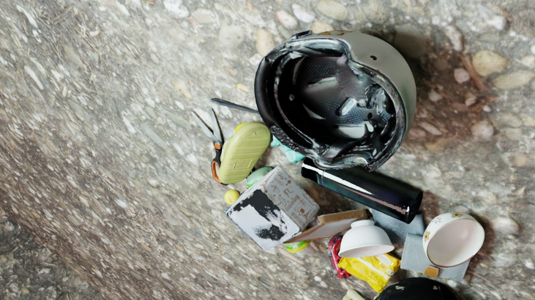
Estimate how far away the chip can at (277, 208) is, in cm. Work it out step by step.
Opposite edges: (297, 184), (247, 235)
Physical size across the view: about 17.2 cm
Size in the image = sqrt((297 - 247)^2 + (235 - 184)^2) = 71 px
Focal length: about 540 px
Distance = focal length * physical size / size in the image = 540 * 17.2 / 71 = 130.8 cm
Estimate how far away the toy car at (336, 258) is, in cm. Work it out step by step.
Opposite edges: (333, 236), (343, 278)
Physical size across the view: about 10.5 cm
Size in the image = sqrt((343 - 333)^2 + (278 - 236)^2) = 43 px
Distance = focal length * physical size / size in the image = 540 * 10.5 / 43 = 131.9 cm
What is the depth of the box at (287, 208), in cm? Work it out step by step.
Opposite edges: (226, 210), (366, 216)
Physical size across the view: about 30.2 cm
Size in the image = sqrt((366 - 226)^2 + (216 - 210)^2) = 140 px
Distance = focal length * physical size / size in the image = 540 * 30.2 / 140 = 116.5 cm
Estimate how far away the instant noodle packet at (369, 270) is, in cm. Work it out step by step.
Opposite edges: (341, 257), (385, 286)
Physical size across the view: about 11.9 cm
Size in the image = sqrt((385 - 341)^2 + (286 - 257)^2) = 53 px
Distance = focal length * physical size / size in the image = 540 * 11.9 / 53 = 121.2 cm
